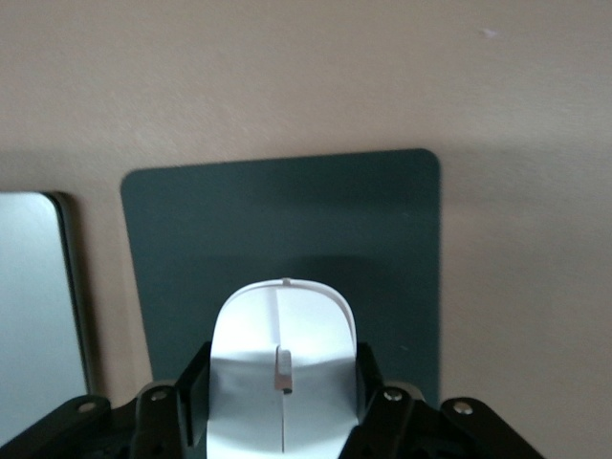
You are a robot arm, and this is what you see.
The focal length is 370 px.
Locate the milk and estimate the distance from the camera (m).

This photo doesn't show any milk.

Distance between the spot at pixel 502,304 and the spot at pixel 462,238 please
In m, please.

Best guess: 0.045 m.

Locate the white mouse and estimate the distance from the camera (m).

281,354, 0.139 m

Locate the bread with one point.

I don't see any bread in this image.

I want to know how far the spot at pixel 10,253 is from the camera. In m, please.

0.185 m, roughly.

